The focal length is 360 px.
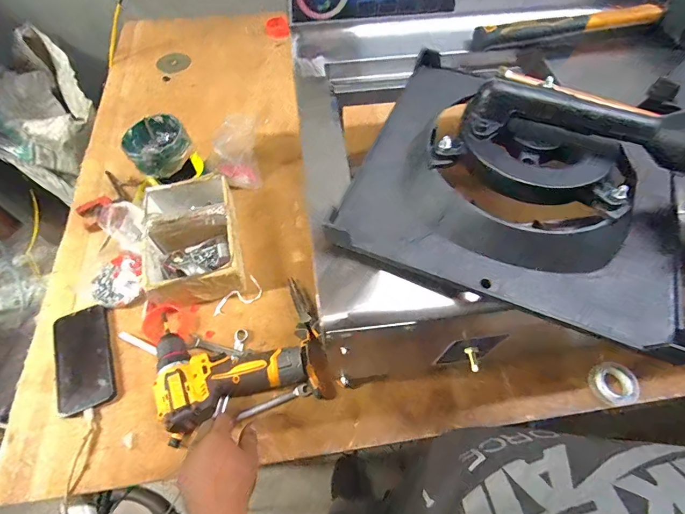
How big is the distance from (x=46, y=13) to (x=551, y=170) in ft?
4.553

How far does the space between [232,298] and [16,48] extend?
1066 millimetres

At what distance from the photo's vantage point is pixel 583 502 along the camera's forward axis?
221mm

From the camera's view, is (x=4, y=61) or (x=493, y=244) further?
(x=4, y=61)

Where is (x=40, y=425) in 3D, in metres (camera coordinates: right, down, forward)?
(-0.449, 0.250, 0.539)

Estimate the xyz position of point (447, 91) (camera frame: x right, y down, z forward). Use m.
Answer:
(0.125, -0.198, 0.434)

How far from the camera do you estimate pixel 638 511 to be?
197mm

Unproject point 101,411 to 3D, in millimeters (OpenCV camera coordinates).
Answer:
(-369, 236, 555)

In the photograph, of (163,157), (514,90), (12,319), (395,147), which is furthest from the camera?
(12,319)

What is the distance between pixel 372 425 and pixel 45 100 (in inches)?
51.17

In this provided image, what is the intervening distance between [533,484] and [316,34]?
1.869ft

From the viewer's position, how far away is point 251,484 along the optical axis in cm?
40.5

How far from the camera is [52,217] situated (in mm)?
1485

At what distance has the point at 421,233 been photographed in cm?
33.4

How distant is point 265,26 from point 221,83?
0.811 feet

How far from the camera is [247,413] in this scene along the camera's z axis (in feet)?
1.782

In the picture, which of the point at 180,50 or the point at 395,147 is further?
the point at 180,50

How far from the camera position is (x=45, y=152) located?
1032mm

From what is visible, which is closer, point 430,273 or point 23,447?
point 430,273

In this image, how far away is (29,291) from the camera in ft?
4.878

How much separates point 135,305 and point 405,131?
1.750 feet

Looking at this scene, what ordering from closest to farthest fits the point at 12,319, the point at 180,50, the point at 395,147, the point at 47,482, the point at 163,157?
the point at 395,147, the point at 47,482, the point at 163,157, the point at 180,50, the point at 12,319

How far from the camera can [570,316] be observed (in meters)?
0.291
